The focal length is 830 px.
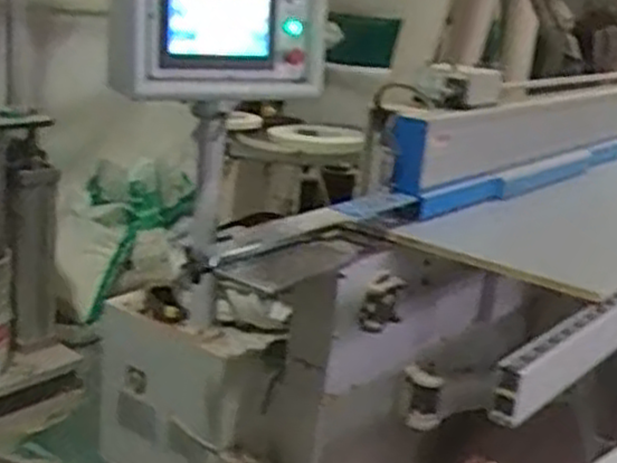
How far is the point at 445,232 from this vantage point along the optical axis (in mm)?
2171

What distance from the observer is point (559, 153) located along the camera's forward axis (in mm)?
2477

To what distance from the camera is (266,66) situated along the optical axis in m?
1.870

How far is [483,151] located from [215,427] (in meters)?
0.961

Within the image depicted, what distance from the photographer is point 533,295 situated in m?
2.748

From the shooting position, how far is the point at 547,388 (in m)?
1.343

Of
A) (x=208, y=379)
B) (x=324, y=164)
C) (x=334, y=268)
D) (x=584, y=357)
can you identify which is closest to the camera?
(x=584, y=357)

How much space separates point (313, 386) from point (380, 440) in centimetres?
33.1

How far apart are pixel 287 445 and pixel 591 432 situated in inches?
29.76

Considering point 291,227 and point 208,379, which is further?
point 208,379

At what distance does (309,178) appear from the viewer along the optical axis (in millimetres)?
2450

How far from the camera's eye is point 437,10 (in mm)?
2325

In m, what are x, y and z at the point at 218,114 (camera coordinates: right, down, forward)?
(-0.199, -0.259, 1.832)

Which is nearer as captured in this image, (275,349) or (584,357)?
(584,357)

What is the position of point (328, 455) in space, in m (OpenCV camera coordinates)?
(0.045, 0.520, 1.947)

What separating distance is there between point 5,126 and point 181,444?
125.9cm

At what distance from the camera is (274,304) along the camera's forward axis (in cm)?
229.1

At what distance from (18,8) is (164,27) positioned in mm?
1221

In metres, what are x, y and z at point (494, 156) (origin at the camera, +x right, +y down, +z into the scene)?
(0.478, -0.194, 2.160)

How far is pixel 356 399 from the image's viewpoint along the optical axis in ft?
6.373

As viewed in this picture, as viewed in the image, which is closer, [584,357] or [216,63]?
[584,357]

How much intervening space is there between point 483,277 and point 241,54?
87.4 centimetres

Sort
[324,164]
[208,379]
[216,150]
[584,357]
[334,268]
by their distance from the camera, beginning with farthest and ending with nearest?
1. [324,164]
2. [208,379]
3. [216,150]
4. [334,268]
5. [584,357]
